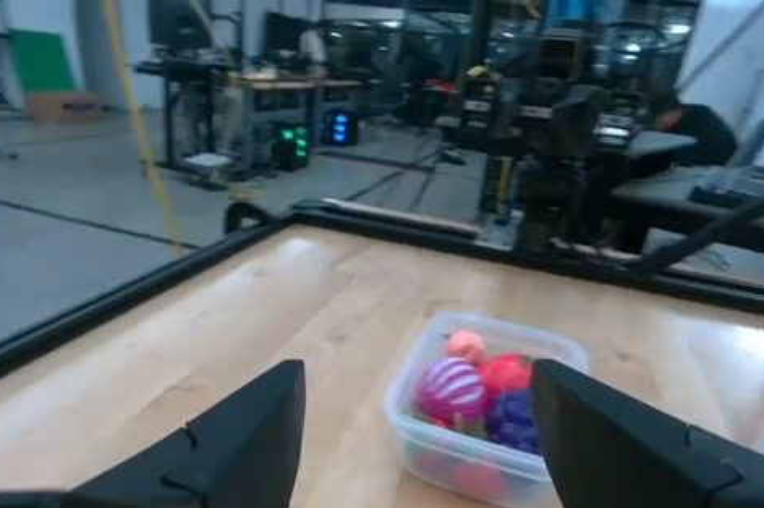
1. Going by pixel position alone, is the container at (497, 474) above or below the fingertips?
below
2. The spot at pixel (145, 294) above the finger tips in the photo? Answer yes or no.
yes
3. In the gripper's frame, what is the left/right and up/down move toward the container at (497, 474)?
right: 6.1 cm and down: 14.6 cm
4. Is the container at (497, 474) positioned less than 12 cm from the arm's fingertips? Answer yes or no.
no
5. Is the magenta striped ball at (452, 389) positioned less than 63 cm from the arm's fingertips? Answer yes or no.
yes
